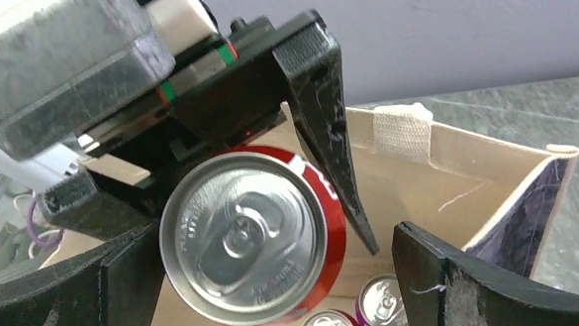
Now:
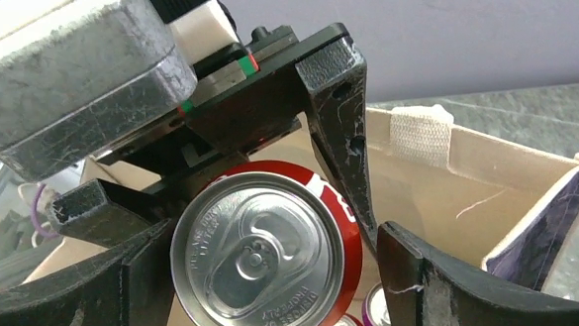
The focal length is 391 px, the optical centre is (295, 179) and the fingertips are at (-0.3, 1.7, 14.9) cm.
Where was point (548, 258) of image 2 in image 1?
[532, 248]
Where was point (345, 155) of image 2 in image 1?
[328, 140]
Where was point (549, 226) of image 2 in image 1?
[529, 216]
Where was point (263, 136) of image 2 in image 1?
[249, 128]
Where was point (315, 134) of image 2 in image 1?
[298, 122]
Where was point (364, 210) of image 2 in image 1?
[350, 194]
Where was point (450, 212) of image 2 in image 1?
[434, 206]
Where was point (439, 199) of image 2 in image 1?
[423, 194]
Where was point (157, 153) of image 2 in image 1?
[146, 149]
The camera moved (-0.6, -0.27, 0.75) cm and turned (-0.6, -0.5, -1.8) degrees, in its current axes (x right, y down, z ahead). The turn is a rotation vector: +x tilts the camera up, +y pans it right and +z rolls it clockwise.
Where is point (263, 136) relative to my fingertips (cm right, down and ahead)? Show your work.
Match in image 1: (249, 128)
Lens distortion: too large to triangulate
Estimated depth ≈ 17.1 cm
Right of the camera = (x − centre x) × depth ÷ focal length = (263 − 295) × 17.1 ÷ 391 = -1.4 cm
Down from the camera = (y − centre y) × depth ÷ focal length = (136 − 179) × 17.1 ÷ 391 = -1.9 cm
From the fingertips = (right, down, depth) − fingertips = (-1.4, -1.9, 17.1) − (-0.3, 1.7, 14.9) = (-1.1, -3.6, 2.2) cm
Between the fingers? no
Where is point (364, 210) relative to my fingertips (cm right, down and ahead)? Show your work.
Match in image 1: (350, 194)
Lens distortion: too large to triangulate
Estimated depth ≈ 18.0 cm
Right of the camera = (x − centre x) × depth ÷ focal length = (364 − 295) × 18.0 ÷ 391 = 3.2 cm
Down from the camera = (y − centre y) × depth ÷ focal length = (210 − 179) × 18.0 ÷ 391 = 1.4 cm
From the fingertips = (right, down, depth) − fingertips = (3.2, 1.4, 18.0) − (-0.3, 1.7, 14.9) = (3.5, -0.3, 3.1) cm
Between the fingers? no
